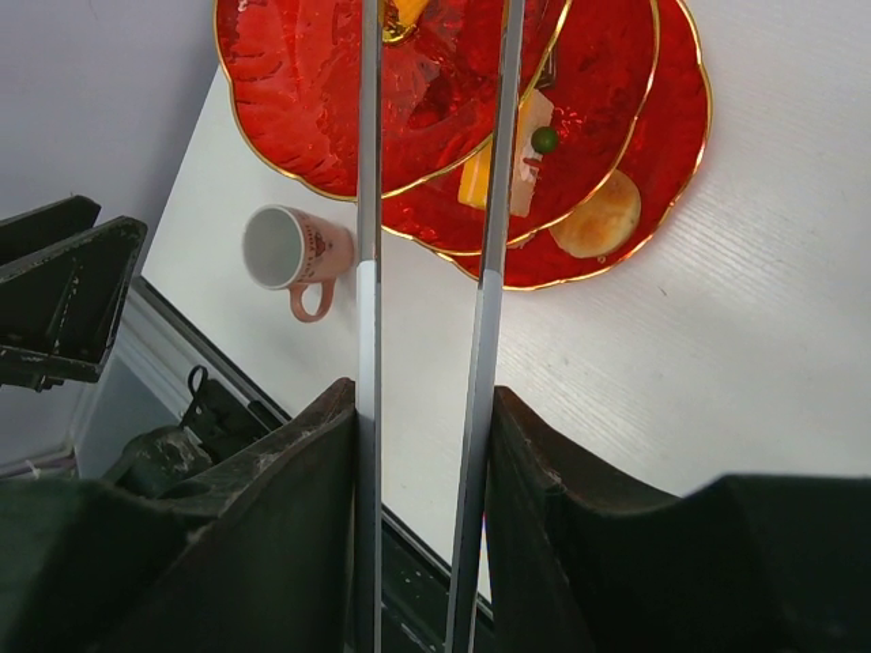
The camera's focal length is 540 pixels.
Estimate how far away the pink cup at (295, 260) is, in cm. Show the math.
Real size ≈ 8.6 cm
Edge pixels: (244, 234), (335, 281)
Apparent size = √((335 - 244)² + (281 - 234)²) = 102 px
Depth = focal length × real size / apparent size = 540 × 8.6 / 102 = 45.5 cm
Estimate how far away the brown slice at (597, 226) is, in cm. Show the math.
Real size ≈ 6.0 cm
Edge pixels: (568, 252), (637, 191)
Apparent size = √((637 - 568)² + (252 - 191)²) = 92 px
Depth = focal length × real size / apparent size = 540 × 6.0 / 92 = 35.2 cm
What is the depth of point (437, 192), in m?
0.324
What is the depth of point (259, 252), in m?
0.460
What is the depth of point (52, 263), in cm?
25.3
